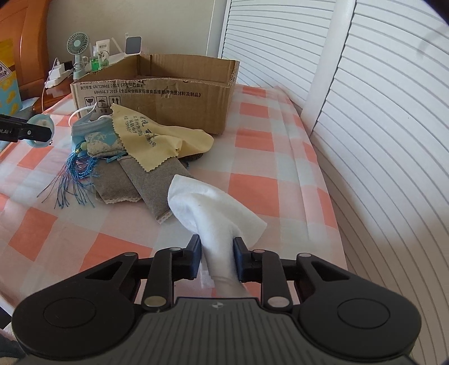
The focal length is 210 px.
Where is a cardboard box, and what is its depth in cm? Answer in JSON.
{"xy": [183, 90], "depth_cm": 24.2}
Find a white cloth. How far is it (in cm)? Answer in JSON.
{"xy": [204, 209], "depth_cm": 15.3}
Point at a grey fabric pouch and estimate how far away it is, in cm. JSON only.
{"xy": [151, 185], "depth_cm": 19.4}
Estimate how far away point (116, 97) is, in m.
0.250
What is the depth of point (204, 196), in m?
0.164
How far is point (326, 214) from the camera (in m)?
0.214
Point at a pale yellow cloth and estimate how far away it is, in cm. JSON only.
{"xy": [150, 142], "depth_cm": 22.1}
